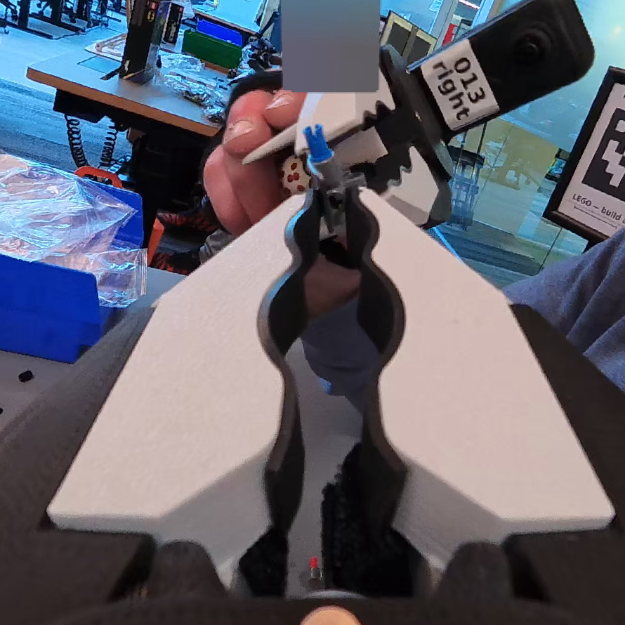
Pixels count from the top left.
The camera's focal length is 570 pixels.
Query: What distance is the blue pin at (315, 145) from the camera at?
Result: 144 mm
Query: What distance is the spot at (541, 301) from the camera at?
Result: 474 mm
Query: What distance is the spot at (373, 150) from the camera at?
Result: 256 mm
